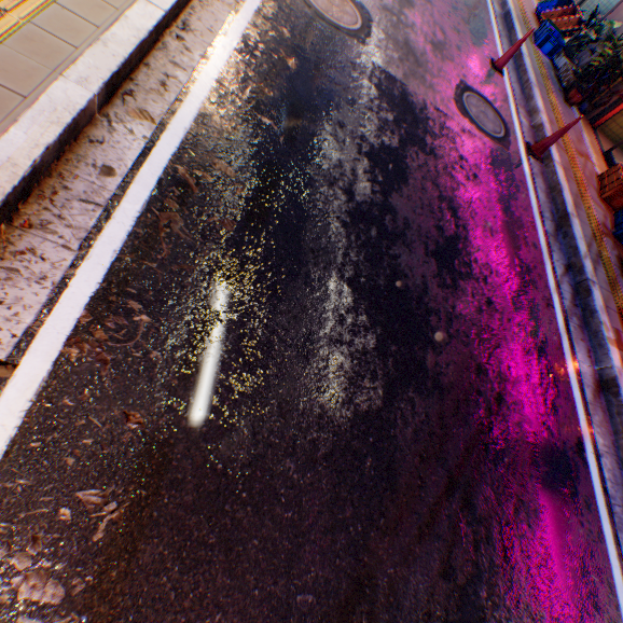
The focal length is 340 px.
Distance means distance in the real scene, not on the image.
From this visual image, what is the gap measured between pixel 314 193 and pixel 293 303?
4.24ft

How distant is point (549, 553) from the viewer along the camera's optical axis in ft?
10.1

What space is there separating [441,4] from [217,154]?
27.1ft

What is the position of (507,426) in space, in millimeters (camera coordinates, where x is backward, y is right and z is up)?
(-3469, 1923, -1136)

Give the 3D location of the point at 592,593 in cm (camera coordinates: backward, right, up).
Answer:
(-315, 249, -251)

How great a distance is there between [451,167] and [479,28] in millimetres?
6313

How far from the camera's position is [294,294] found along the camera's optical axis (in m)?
2.86

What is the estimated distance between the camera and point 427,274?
3.82 meters

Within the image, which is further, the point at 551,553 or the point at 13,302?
the point at 551,553

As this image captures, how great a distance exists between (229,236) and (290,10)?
12.9 ft

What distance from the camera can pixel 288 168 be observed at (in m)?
3.42

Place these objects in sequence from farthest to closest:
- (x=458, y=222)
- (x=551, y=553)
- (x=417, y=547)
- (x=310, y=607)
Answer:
1. (x=458, y=222)
2. (x=551, y=553)
3. (x=417, y=547)
4. (x=310, y=607)

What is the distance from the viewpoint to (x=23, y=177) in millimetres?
1986

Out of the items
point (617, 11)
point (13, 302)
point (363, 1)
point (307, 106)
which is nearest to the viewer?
point (13, 302)

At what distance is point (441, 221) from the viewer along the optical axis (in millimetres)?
4366

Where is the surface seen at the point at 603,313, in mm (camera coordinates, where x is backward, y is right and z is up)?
(-5027, 4110, -28)

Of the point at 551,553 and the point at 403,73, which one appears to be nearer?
the point at 551,553

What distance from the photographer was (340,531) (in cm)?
229

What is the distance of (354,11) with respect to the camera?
559 cm

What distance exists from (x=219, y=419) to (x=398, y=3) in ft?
27.0

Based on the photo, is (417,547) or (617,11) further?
(617,11)

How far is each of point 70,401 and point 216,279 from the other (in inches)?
46.9

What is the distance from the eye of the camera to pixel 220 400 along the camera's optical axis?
224 centimetres
